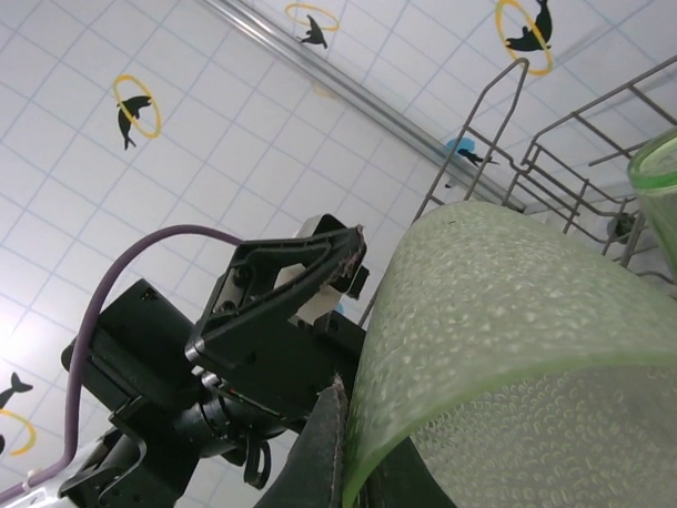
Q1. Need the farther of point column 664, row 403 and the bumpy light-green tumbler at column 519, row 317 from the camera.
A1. My answer is point column 664, row 403.

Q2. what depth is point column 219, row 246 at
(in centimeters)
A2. I'd estimate 75.7cm.

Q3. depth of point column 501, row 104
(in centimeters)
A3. Depth: 60.4cm.

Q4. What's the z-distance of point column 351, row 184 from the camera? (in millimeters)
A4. 798mm or so.

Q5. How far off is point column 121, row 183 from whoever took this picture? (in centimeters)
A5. Close to 72.7cm.

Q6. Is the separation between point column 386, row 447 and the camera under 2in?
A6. No.

